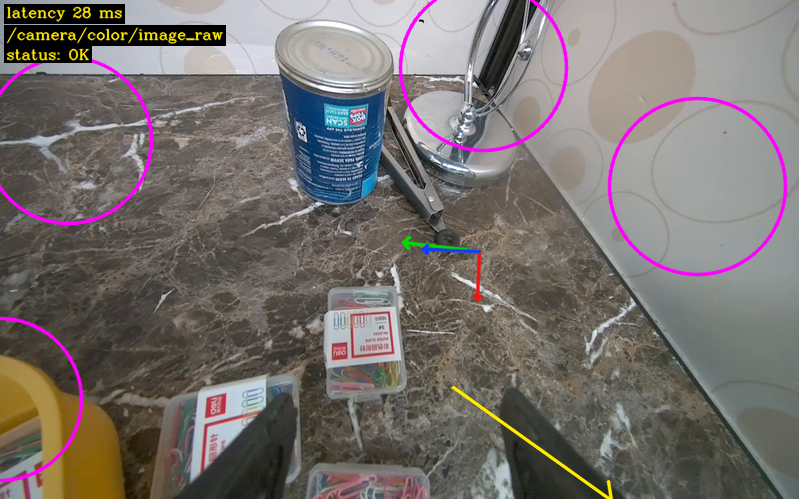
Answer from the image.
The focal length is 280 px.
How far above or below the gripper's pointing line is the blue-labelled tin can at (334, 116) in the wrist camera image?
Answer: 77 mm up
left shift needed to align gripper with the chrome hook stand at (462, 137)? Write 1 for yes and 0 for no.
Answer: 0
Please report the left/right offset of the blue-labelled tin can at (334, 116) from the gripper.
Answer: 47 mm to the left
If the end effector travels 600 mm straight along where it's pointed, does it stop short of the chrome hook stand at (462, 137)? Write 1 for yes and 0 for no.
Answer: 0
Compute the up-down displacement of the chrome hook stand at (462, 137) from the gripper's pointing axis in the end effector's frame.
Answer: 49 mm up
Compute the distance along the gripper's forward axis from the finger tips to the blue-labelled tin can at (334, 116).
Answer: 152 mm
